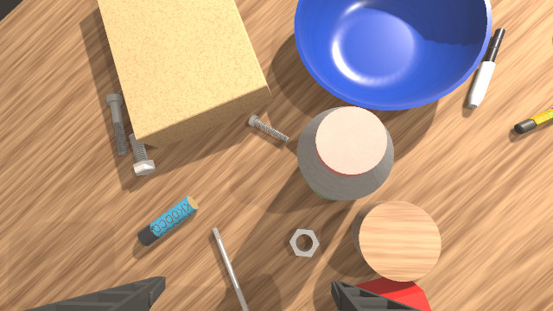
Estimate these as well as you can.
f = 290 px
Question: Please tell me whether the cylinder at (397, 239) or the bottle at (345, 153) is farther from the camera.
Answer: cylinder

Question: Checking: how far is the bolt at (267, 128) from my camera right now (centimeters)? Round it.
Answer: 23

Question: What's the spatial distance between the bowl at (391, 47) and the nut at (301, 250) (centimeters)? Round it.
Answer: 18

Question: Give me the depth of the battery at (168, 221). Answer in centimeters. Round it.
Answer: 23

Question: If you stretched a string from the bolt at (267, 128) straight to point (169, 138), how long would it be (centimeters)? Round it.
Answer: 8

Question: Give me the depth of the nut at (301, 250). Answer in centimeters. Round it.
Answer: 21

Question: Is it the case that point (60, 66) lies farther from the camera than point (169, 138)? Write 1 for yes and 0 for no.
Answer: 1

